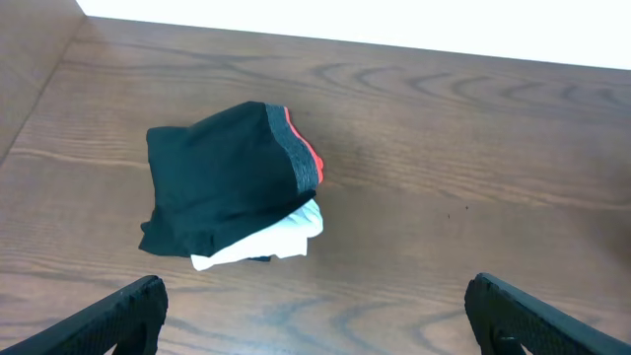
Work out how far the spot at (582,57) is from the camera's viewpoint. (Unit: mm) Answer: 698 millimeters
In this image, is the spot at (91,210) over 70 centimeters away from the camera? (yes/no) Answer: no
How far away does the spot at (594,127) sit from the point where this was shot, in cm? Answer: 64.1 centimeters
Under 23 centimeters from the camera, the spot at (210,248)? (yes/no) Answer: no
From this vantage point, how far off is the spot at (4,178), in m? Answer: 0.534 meters
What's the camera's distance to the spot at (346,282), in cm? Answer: 49.5 centimeters
